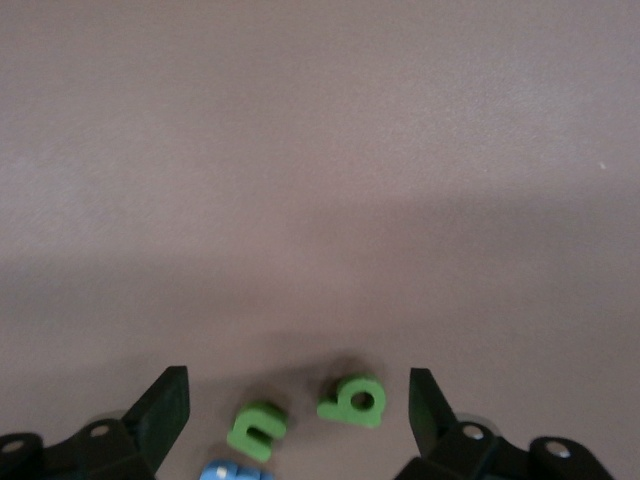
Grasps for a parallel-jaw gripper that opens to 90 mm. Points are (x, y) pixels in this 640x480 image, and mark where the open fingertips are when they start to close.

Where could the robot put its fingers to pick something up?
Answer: [[339, 436], [364, 351]]

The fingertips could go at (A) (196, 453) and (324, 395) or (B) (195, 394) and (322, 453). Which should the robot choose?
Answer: B

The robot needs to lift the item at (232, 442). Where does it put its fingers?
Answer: [[218, 403], [296, 449]]

